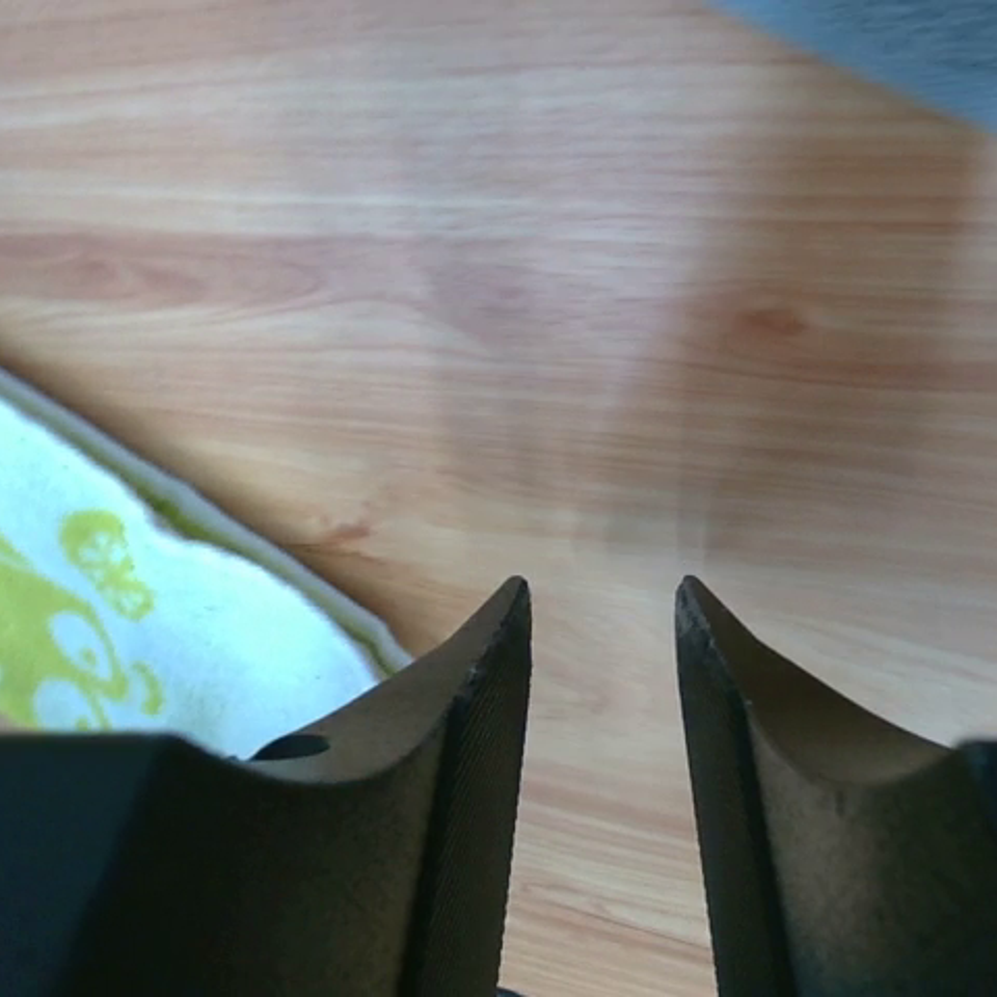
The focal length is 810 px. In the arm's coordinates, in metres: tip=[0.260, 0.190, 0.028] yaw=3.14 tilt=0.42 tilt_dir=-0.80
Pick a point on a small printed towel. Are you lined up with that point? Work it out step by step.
Small printed towel: pixel (100, 617)
Going straight down, the gripper lands at: (625, 561)
Offset right in the picture ≈ -0.137 m
Offset up in the picture ≈ -0.040 m
Picture right, in the arm's axes = (cos(yaw), sin(yaw)) = (cos(3.14), sin(3.14)) = (-1.000, 0.002)
Picture up, in the arm's axes = (-sin(yaw), cos(yaw)) = (-0.002, -1.000)
Move = offset right × picture right + offset up × picture up = -0.137 × (-1.000, 0.002) + (-0.040) × (-0.002, -1.000) = (0.137, 0.040) m
New position = tip + move = (0.260, 0.190) + (0.137, 0.040) = (0.397, 0.230) m
Length of the move = √(0.137² + 0.040²) = 0.143 m
Lined up (within 0.02 m)? 0.143 ≥ 0.02, so no
